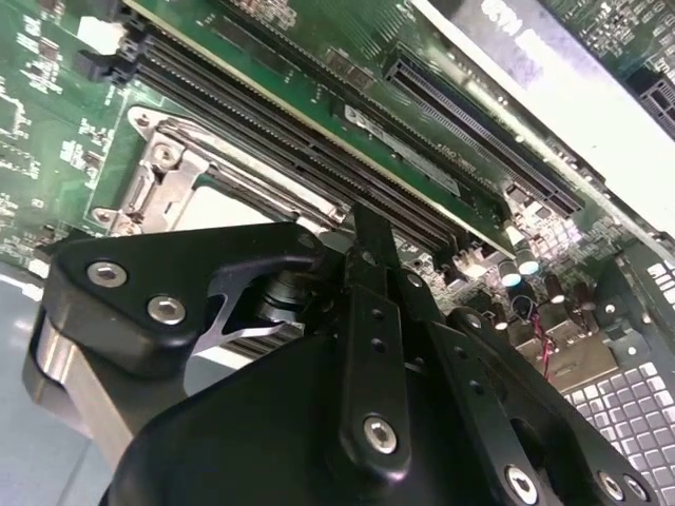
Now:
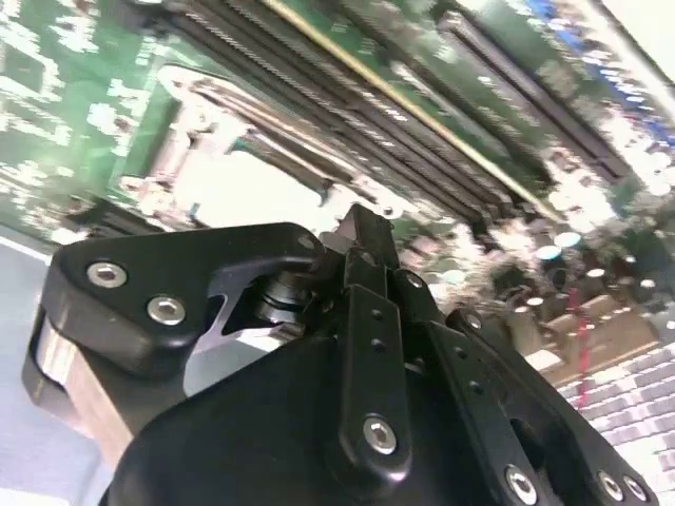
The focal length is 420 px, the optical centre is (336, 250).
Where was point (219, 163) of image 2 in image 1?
[186, 197]
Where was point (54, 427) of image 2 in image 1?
[24, 455]
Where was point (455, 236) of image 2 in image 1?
[421, 263]
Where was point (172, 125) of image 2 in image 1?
[139, 161]
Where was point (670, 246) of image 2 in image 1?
[628, 273]
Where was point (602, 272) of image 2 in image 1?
[564, 298]
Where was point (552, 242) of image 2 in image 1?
[516, 270]
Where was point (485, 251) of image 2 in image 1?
[447, 281]
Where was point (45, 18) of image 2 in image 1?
[12, 62]
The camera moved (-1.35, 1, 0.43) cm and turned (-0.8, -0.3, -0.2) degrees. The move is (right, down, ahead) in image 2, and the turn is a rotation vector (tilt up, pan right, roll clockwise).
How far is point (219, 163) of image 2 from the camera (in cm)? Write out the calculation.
Match in image 1: (186, 197)
Lens distortion: small
Corrected for the turn = (186, 197) rotated by (0.8, 0.3, 0.2) degrees = (188, 191)
Disparity in x = 188 - 219 = -31 px
Pixels from centre = 188 - 336 = -148 px
Depth = (focal length · move right - pixels from centre · move ahead) / disparity = (420 · (-1.35) - (-148) · 0.43) / (-31) = (-567 - (-63.64)) / (-31) = -503.36 / (-31) = 16.2 cm
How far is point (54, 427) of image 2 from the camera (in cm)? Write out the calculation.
Match in image 1: (24, 455)
Lens distortion: small
Corrected for the turn = (24, 455) rotated by (0.8, 0.3, 0.2) degrees = (29, 446)
Disparity in x = 29 - 54 = -25 px
Pixels from centre = 29 - 336 = -307 px
Depth = (focal length · move right - pixels from centre · move ahead) / disparity = (420 · (-1.35) - (-307) · 0.43) / (-25) = (-567 - (-132.01)) / (-25) = -434.99 / (-25) = 17.4 cm
